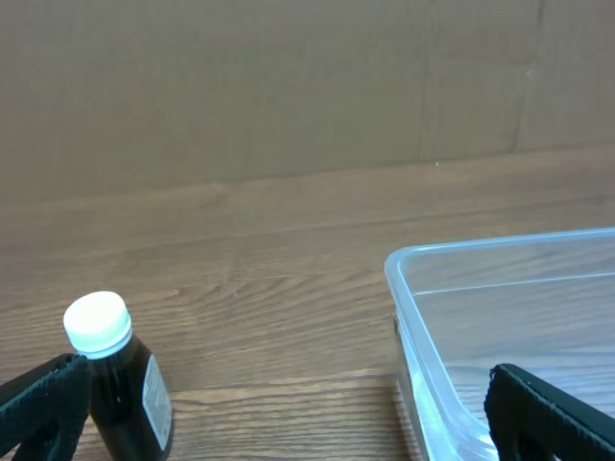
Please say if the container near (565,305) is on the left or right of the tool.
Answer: Right
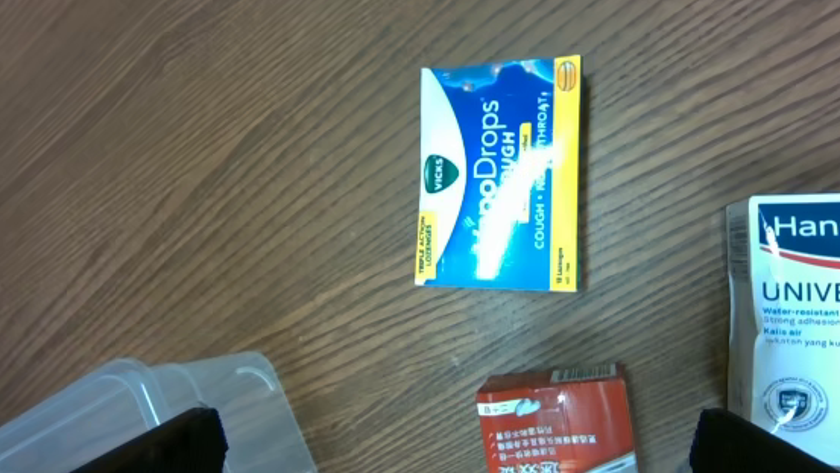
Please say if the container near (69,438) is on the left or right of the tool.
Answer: Left
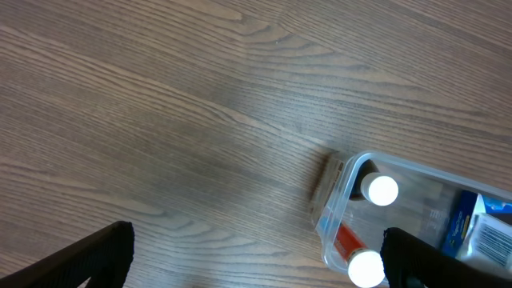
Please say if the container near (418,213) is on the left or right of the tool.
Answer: Right
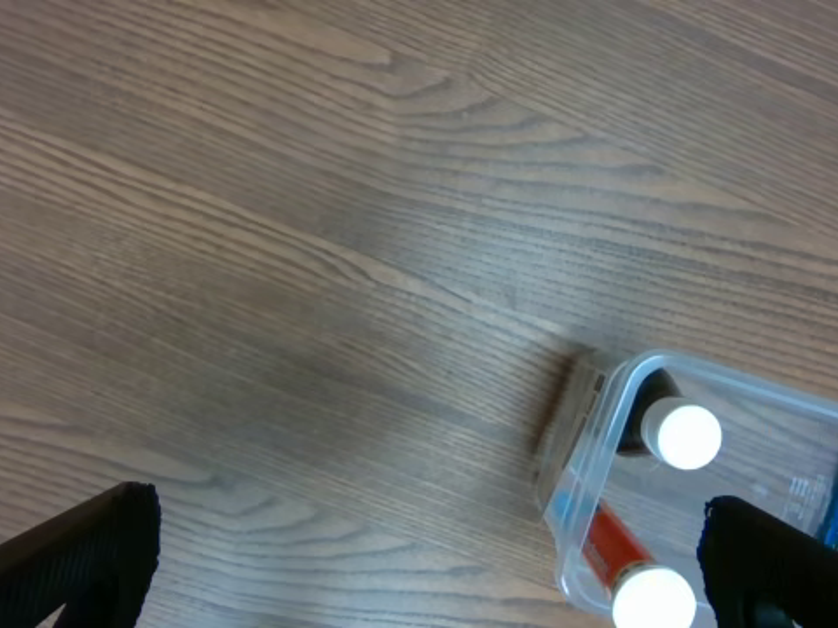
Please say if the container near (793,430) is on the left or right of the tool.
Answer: Right
